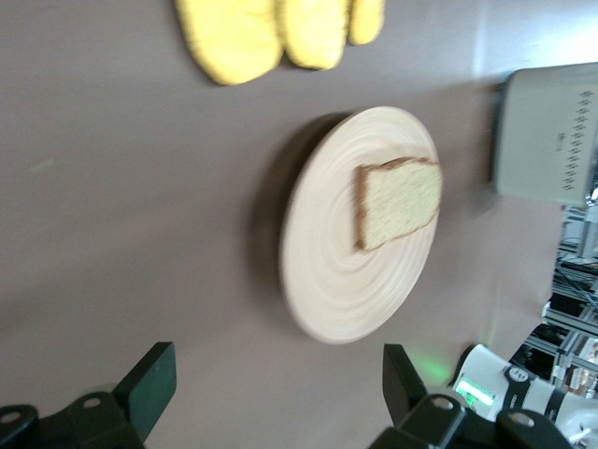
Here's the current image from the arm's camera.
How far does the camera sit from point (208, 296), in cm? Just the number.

36.9

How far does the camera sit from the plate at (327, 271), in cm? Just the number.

44.6

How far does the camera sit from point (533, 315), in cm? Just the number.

129.1

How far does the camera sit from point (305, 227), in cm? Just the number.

39.8

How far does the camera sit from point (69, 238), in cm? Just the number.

27.4

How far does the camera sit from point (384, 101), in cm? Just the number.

48.0

